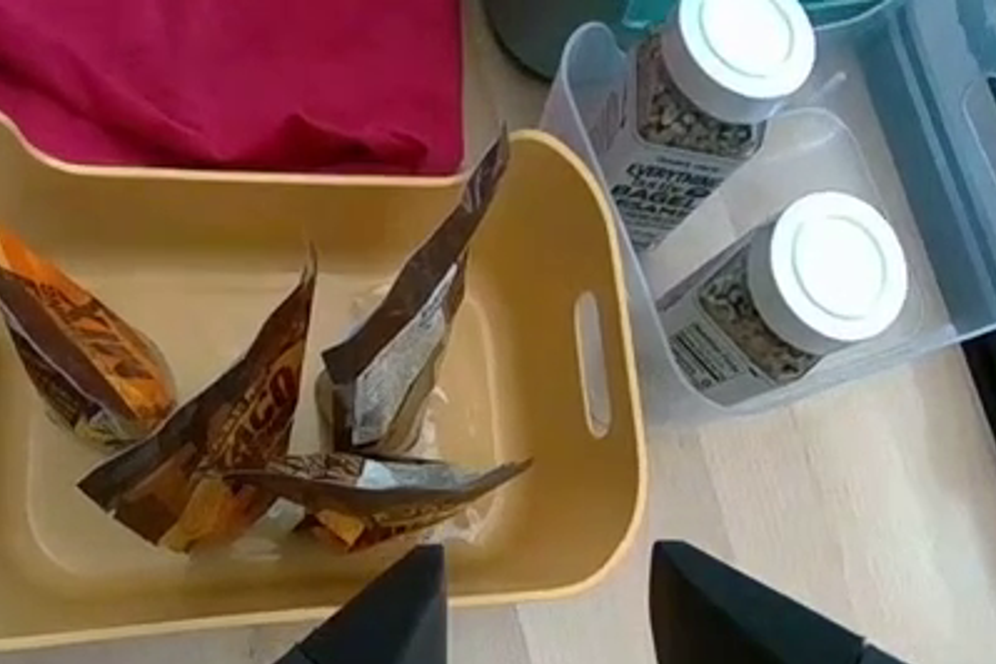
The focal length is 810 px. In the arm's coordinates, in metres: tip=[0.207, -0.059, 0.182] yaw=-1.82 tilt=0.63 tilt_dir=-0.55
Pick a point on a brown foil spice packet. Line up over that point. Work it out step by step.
Brown foil spice packet: pixel (156, 485)
Spot straight below the gripper: (380, 628)
Offset right in the picture ≈ -0.061 m
Offset up in the picture ≈ 0.027 m
Picture right, in the arm's axes = (cos(yaw), sin(yaw)) = (cos(-1.82), sin(-1.82)) = (-0.247, -0.969)
Picture up, in the arm's axes = (-sin(yaw), cos(yaw)) = (0.969, -0.247)
Move = offset right × picture right + offset up × picture up = -0.061 × (-0.247, -0.969) + 0.027 × (0.969, -0.247) = (0.041, 0.052) m
Target = tip + move = (0.207, -0.059) + (0.041, 0.052) = (0.248, -0.007) m
Distance to move = √(0.041² + 0.052²) = 0.066 m
Already lined up (within 0.02 m)? 0.066 ≥ 0.02, so no
